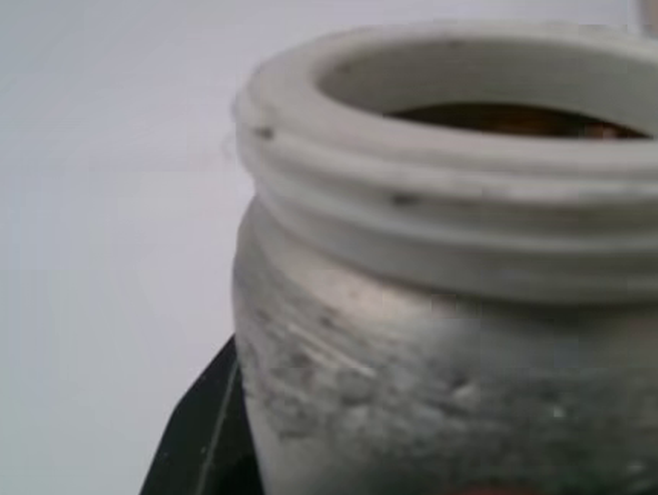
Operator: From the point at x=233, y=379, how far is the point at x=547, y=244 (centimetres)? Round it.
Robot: 4 centimetres
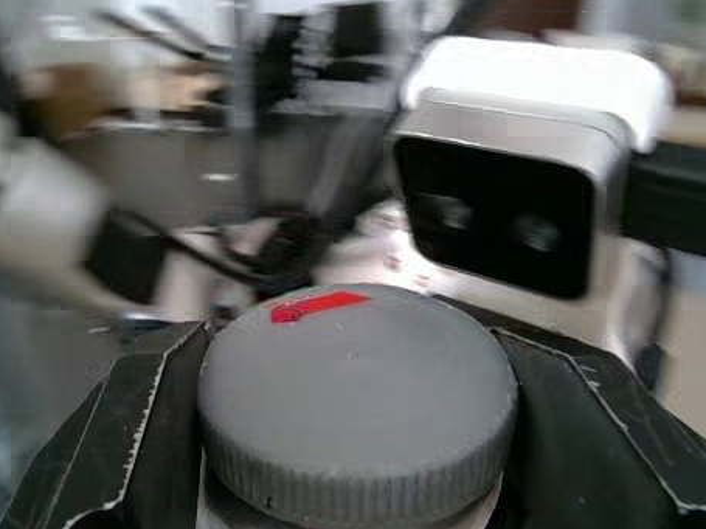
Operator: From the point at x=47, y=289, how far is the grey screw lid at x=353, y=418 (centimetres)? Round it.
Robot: 22 centimetres
